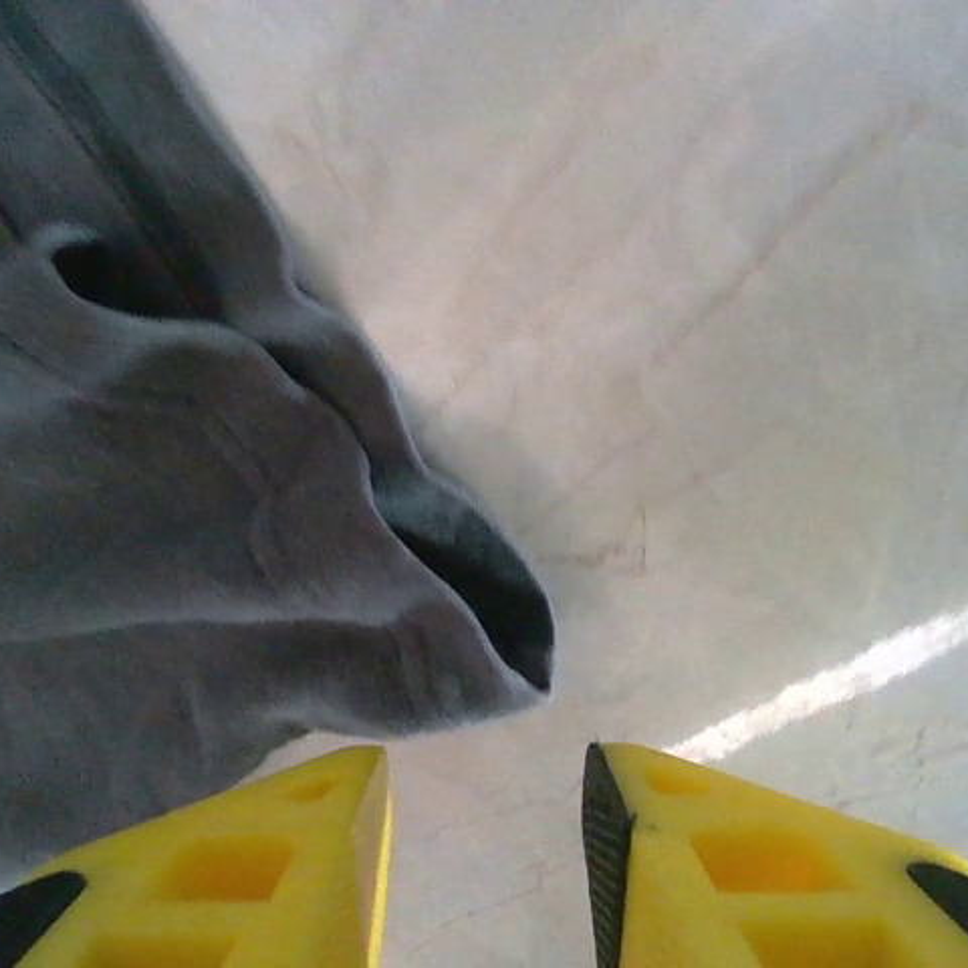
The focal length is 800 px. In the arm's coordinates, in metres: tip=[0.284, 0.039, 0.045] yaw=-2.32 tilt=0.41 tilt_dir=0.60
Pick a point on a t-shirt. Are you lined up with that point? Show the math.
T-shirt: at (81, 505)
Where the gripper would land: (578, 631)
Offset right in the image: about -0.094 m
Offset up in the image: about 0.011 m
Image right, in the arm's axes = (cos(yaw), sin(yaw)) = (cos(-2.32), sin(-2.32)) = (-0.681, -0.732)
Image up, in the arm's axes = (-sin(yaw), cos(yaw)) = (0.732, -0.681)
Move = offset right * image right + offset up * image up = -0.094 * (-0.681, -0.732) + 0.011 * (0.732, -0.681) = (0.072, 0.061) m
Target = tip + move = (0.284, 0.039) + (0.072, 0.061) = (0.356, 0.100) m
Distance to move = sqrt(0.072^2 + 0.061^2) = 0.094 m
Lined up (within 0.02 m)? 0.094 >= 0.02, so no
